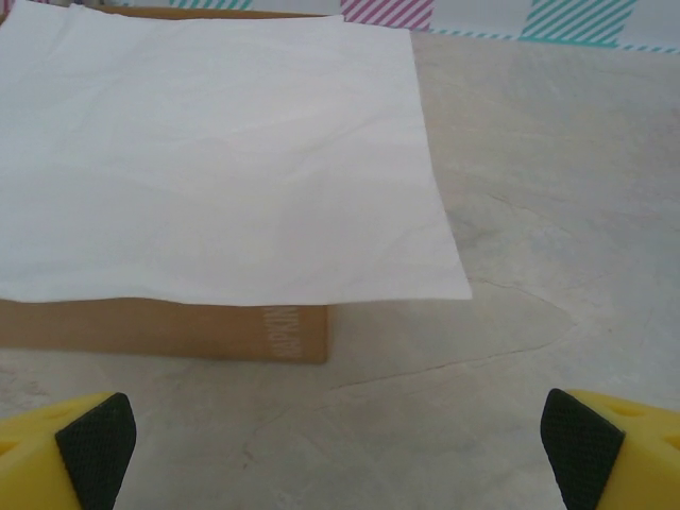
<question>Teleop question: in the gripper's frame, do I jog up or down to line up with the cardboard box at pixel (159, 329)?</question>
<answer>down</answer>
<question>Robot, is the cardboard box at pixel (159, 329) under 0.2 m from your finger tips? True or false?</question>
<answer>true</answer>
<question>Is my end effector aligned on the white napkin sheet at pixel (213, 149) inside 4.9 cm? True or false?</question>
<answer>false</answer>
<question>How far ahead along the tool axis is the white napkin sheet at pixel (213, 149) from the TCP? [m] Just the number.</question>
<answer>0.101</answer>
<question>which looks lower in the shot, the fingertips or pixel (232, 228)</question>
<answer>the fingertips</answer>
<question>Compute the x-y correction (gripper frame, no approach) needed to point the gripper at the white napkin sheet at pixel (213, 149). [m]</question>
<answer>0.049 to the left and 0.038 up</answer>
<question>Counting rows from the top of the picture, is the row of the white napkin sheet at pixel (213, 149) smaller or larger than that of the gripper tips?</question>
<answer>smaller</answer>
